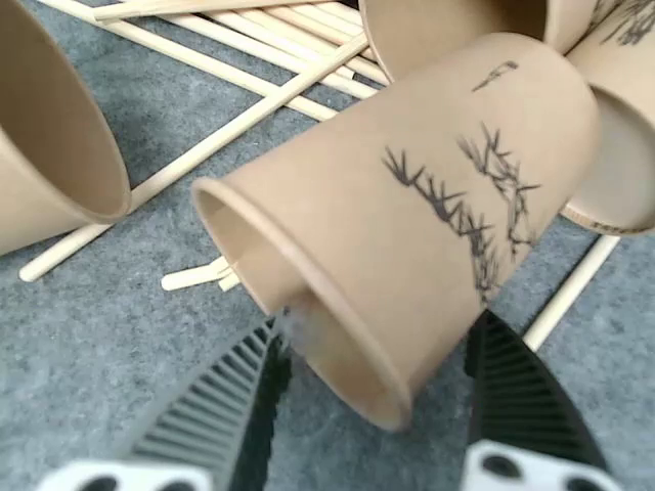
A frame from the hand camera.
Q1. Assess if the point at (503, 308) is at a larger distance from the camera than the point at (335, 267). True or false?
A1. True

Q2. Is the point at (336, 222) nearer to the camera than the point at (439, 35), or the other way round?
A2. The point at (336, 222)

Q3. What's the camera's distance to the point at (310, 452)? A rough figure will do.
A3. 0.15 m

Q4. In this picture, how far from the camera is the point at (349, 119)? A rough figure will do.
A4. 0.10 m

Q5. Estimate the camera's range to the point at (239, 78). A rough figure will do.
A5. 0.18 m

